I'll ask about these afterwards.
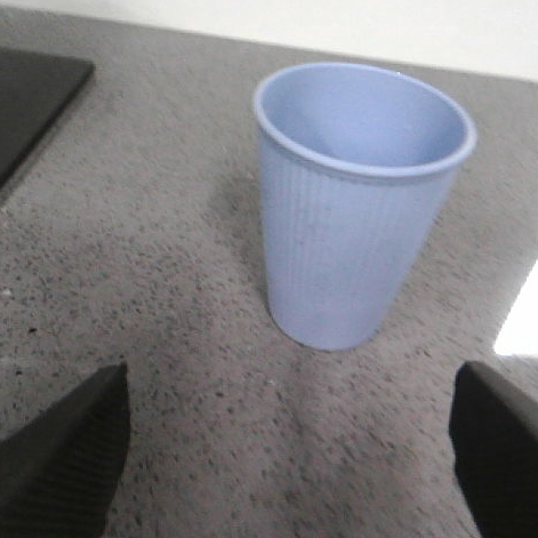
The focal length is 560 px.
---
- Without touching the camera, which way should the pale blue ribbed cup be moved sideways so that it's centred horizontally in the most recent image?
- left
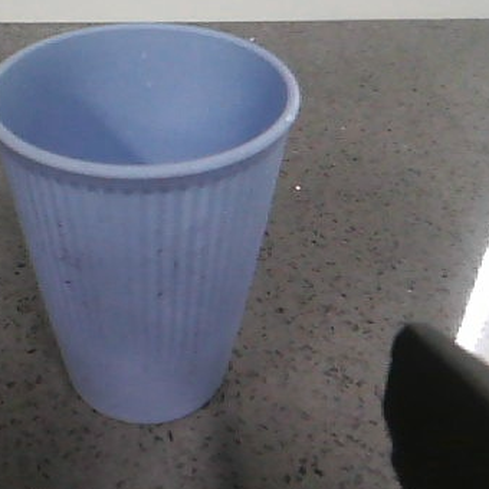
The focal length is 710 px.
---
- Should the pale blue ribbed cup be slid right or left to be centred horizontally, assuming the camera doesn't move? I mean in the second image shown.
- right
